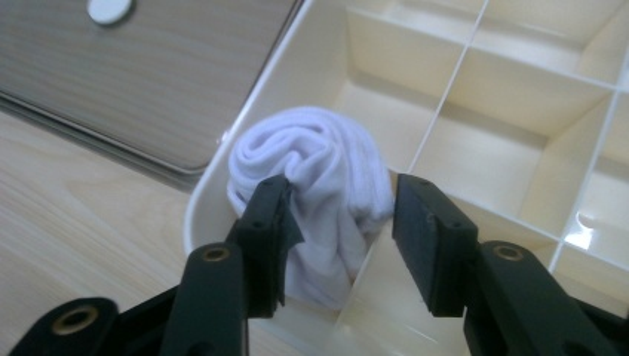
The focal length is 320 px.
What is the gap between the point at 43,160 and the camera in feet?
0.731

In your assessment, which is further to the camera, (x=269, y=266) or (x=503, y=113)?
(x=503, y=113)

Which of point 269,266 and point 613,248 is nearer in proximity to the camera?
point 269,266

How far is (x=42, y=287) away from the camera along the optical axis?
0.201 m

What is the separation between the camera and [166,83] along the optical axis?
0.716ft

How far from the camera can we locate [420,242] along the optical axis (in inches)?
3.15

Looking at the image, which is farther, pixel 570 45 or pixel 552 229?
pixel 570 45

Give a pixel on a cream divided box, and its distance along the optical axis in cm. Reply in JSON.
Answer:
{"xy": [202, 198], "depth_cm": 11.0}

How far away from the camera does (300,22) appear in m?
0.127

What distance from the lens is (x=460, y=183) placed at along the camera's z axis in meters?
0.169

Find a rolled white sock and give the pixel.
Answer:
[312, 166]

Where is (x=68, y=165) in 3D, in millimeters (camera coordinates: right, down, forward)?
(-167, -8, 218)

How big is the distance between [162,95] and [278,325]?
164 millimetres

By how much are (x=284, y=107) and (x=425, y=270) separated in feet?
0.311

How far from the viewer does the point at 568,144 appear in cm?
14.1

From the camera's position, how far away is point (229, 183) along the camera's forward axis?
0.101m

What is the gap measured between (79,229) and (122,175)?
4.3 centimetres

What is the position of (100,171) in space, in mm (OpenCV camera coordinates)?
(-142, -4, 212)

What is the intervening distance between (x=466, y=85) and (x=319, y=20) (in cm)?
7.9
